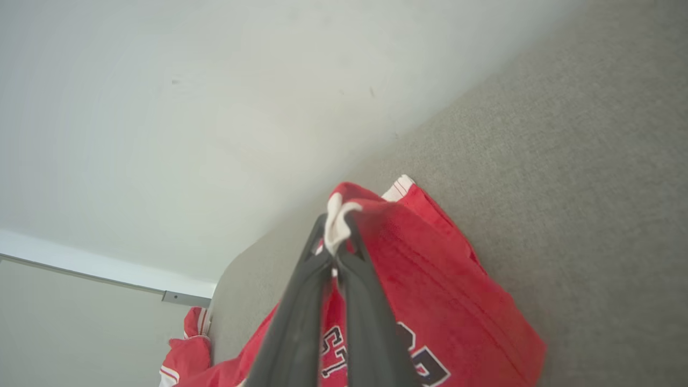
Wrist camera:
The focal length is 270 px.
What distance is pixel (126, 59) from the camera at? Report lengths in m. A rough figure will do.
0.38 metres
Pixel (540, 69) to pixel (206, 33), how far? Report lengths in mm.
404 millimetres
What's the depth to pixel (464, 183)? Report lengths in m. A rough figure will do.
0.21 metres
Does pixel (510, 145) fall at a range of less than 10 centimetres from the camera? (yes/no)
no
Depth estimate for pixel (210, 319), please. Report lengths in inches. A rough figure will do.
22 inches
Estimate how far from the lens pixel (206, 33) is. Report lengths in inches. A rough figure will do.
14 inches
